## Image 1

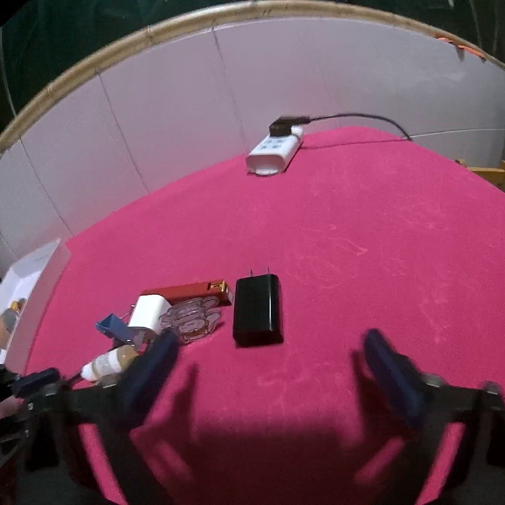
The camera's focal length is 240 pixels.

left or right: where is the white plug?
left
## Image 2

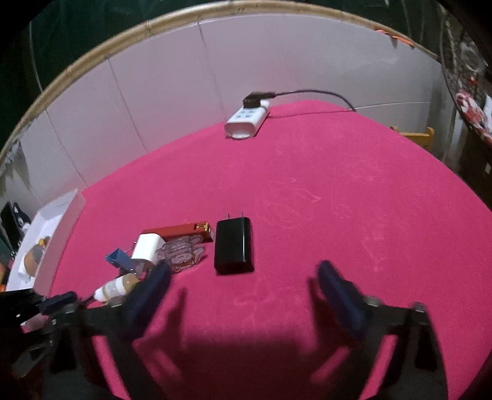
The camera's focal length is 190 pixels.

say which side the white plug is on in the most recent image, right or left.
left
